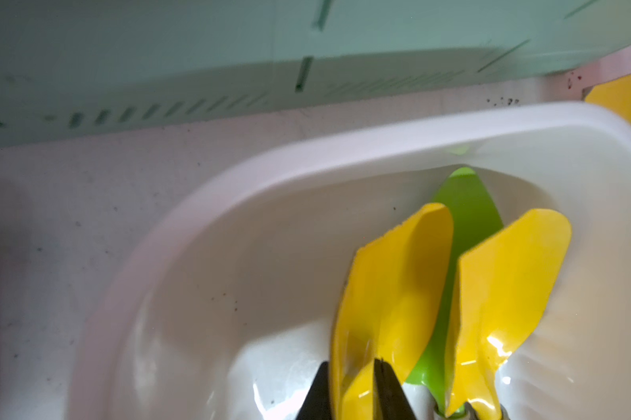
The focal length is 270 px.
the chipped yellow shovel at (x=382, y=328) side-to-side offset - right: 1.1 cm
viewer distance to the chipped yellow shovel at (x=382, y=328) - 10.6 cm
